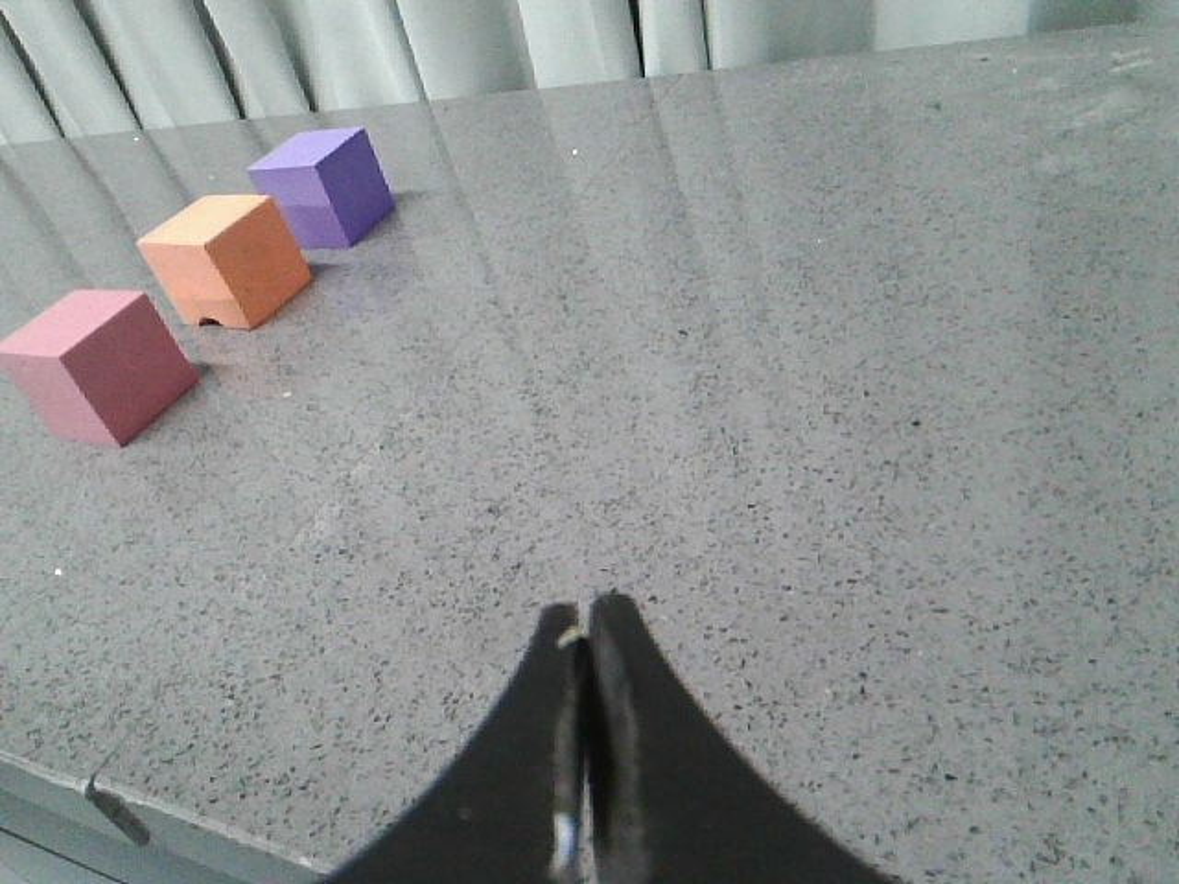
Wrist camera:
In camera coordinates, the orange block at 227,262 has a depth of 52 cm.
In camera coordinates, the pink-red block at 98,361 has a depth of 46 cm.
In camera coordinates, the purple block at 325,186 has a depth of 58 cm.
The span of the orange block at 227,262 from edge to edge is 8 cm.
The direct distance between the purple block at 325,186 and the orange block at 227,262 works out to 9 cm.
